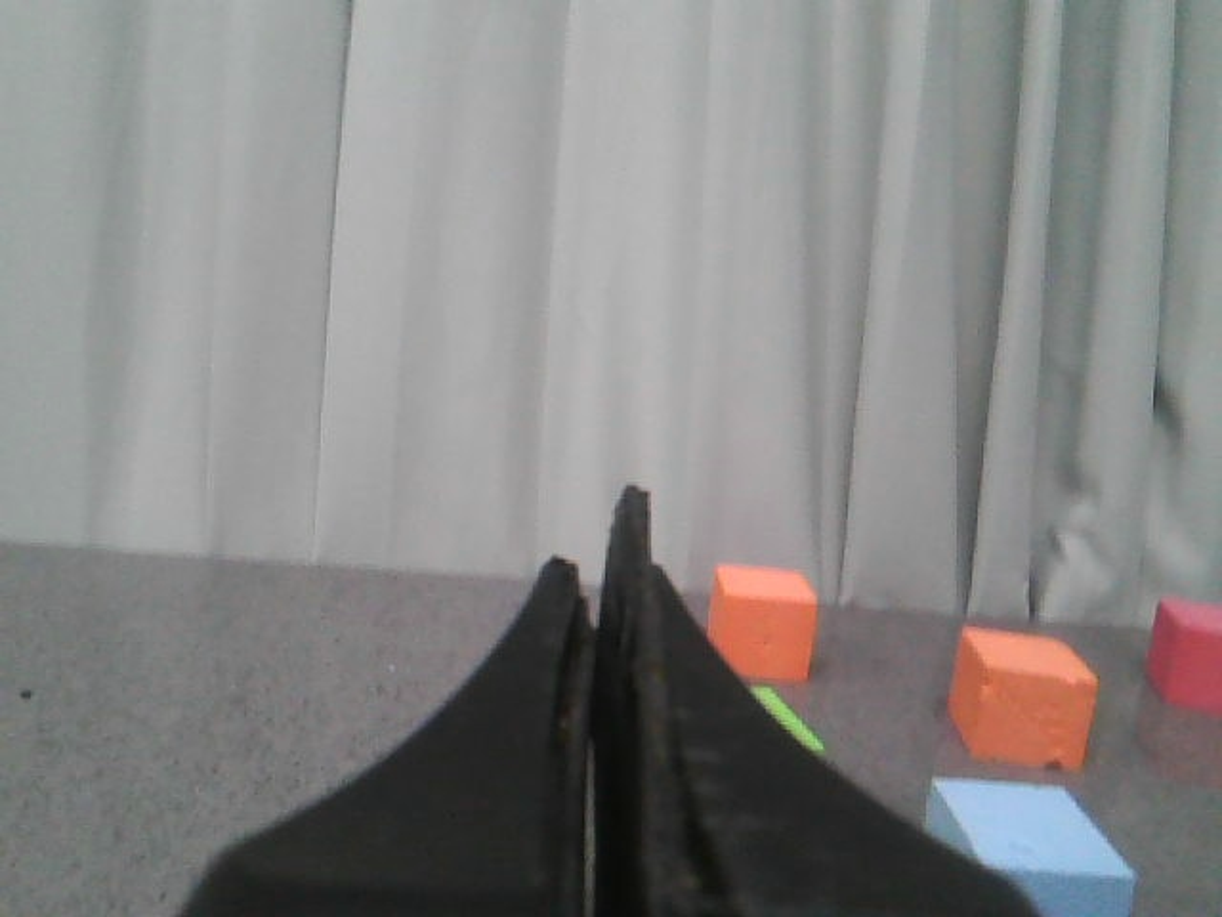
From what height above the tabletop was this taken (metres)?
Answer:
0.281 m.
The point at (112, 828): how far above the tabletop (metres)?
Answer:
0.000 m.
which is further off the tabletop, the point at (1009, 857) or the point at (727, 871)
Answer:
The point at (727, 871).
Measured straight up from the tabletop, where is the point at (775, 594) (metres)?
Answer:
0.060 m.
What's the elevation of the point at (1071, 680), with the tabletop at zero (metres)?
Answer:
0.057 m.
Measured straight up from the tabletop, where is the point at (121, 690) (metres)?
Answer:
0.000 m.
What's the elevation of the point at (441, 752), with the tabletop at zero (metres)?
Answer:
0.241 m.
